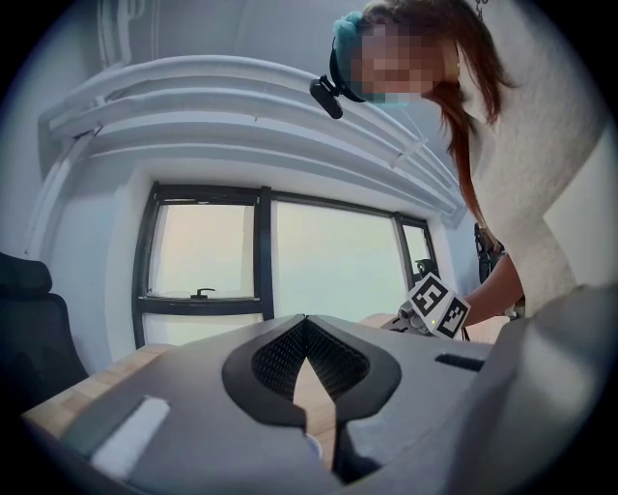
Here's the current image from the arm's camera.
### Looking at this photo, what's the depth of point <245, 125>? I need it in centimeters. No need to be exact.
78 cm

### i need the depth for point <243, 250>
I need it in centimeters. No need to be exact.
104 cm

### Camera-wise, point <286, 224> or point <250, 263>, which is closer?
point <250, 263>

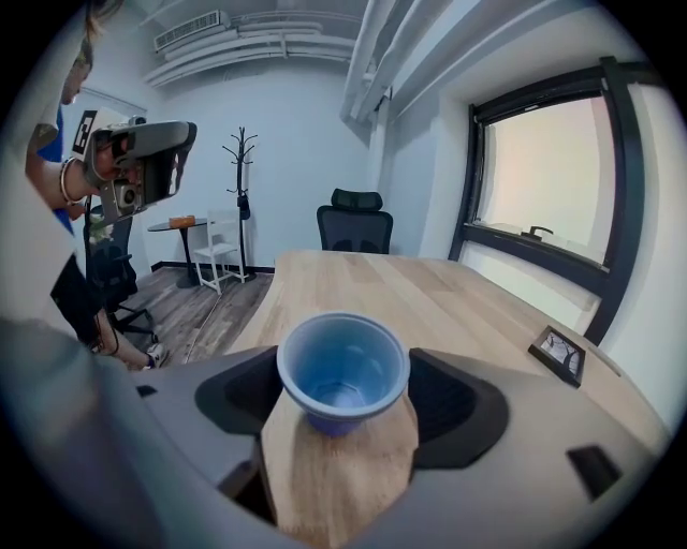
### Looking at this photo, what's the depth of the black office chair at pixel <353, 230>? I need it in centimeters. No need to be exact.
106 cm

### i need the depth for point <273, 273>
I need it in centimeters. No need to be exact.
210 cm

### Camera-wise, point <244, 160> or point <486, 309>, which is closer?
point <486, 309>

